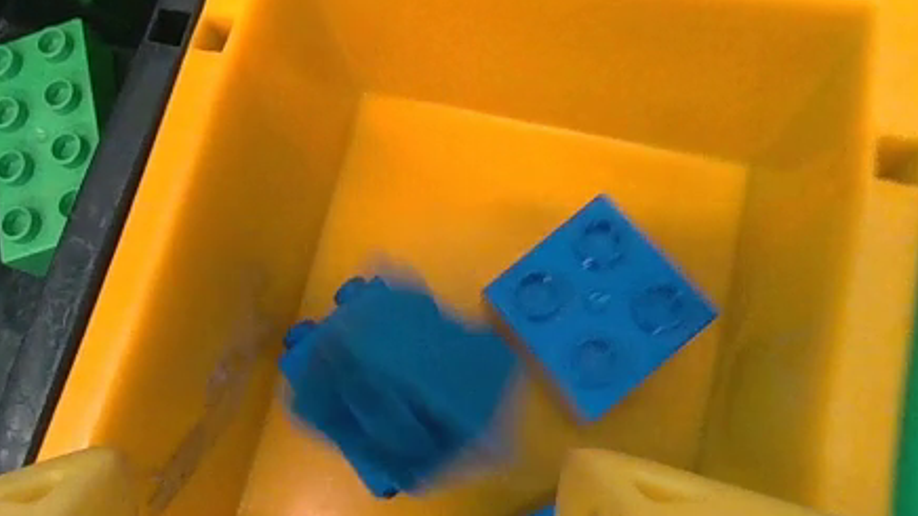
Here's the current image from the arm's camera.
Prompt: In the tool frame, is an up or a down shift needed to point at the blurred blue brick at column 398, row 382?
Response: Move down.

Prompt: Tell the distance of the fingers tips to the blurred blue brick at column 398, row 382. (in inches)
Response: I'd put it at 2.8 in.

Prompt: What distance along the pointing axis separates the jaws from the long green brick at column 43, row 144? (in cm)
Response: About 13.3 cm.

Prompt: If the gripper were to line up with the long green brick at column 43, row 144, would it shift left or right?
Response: I'd say left.

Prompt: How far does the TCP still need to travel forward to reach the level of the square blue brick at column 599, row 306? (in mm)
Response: 62 mm or so.

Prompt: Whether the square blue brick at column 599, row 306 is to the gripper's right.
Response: yes

